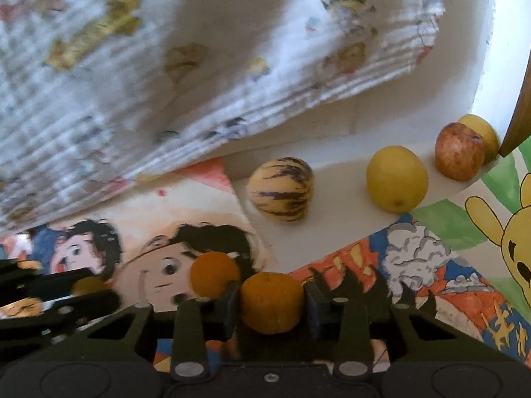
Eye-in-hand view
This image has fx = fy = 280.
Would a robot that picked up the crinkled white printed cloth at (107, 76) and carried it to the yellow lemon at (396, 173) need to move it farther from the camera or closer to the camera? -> farther
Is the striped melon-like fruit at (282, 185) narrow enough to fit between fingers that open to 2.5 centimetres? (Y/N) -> N
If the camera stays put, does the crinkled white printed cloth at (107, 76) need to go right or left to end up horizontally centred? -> right
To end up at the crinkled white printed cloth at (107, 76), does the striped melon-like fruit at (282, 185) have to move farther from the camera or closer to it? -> closer
